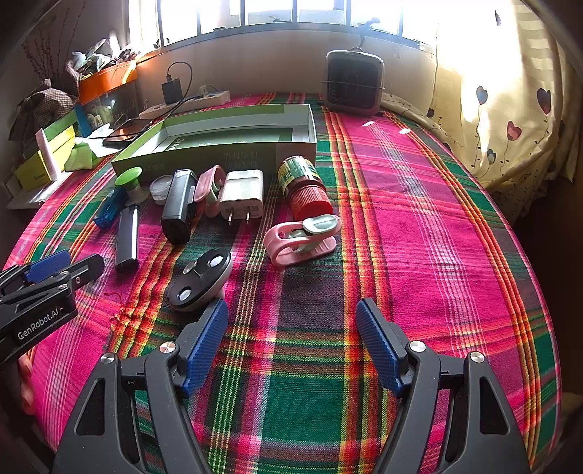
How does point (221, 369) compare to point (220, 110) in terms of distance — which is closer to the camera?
point (221, 369)

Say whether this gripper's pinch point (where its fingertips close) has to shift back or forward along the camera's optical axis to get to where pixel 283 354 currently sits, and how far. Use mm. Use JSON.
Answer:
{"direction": "back", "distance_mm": 23}

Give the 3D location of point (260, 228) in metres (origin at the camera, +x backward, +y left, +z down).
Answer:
(-0.167, 0.022, -0.012)

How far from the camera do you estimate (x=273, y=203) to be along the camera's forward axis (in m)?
0.184

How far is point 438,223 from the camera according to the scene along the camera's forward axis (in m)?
0.169

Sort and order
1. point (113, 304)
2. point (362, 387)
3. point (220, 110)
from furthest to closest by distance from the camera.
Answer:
1. point (220, 110)
2. point (113, 304)
3. point (362, 387)

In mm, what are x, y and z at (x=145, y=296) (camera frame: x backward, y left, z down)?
(-125, 97, 35)

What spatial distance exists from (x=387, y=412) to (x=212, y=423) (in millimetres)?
87

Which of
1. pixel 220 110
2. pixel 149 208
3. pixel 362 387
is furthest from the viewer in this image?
pixel 220 110

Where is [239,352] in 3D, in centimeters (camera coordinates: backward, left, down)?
(-10.6, 2.6, 5.6)

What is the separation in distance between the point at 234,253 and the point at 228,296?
3.3 centimetres

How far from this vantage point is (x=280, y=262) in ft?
0.461

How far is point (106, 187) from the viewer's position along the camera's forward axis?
0.740 ft

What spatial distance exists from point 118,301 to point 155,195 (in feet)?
0.341

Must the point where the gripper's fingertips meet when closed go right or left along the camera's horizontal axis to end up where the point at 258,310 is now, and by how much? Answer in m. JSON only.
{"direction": "left", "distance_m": 0.019}

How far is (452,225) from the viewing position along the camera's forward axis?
16.8 centimetres

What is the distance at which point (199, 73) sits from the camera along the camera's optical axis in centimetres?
47.9

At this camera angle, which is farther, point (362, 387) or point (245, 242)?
point (245, 242)

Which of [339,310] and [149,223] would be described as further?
[149,223]

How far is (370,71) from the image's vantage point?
299 mm

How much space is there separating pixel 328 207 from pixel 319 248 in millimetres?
29

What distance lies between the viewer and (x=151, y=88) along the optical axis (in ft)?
1.644

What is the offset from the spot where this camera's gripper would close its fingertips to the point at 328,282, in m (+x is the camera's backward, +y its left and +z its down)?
(-0.005, -0.022, -0.014)

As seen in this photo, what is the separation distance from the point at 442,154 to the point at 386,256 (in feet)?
0.882

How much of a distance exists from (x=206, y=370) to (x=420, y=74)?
0.714m

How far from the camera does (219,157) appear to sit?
0.651ft

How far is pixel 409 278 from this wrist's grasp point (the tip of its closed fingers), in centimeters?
8.0
